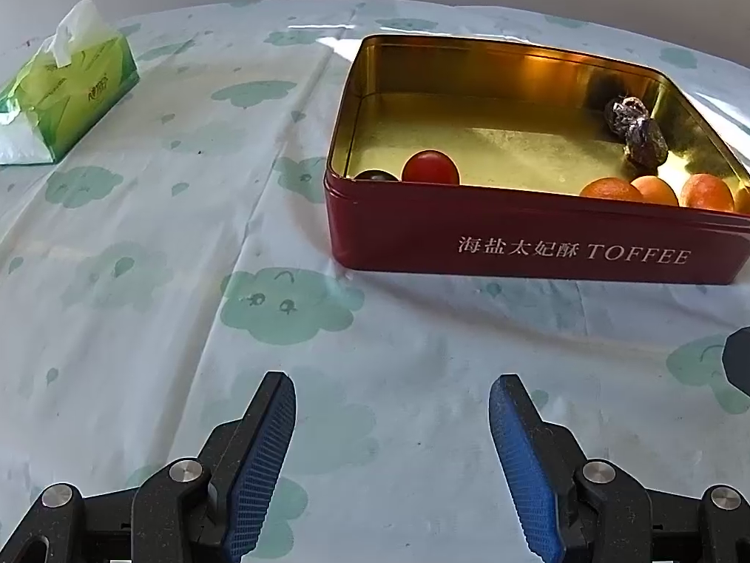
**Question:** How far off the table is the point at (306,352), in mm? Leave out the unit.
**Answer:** 0

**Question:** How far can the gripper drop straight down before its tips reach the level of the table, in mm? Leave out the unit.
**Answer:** 42

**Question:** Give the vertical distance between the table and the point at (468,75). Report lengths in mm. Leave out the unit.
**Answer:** 20

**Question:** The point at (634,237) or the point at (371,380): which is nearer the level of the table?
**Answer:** point at (371,380)

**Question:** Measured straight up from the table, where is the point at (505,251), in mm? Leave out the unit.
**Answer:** 17

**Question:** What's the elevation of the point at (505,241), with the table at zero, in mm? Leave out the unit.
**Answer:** 23

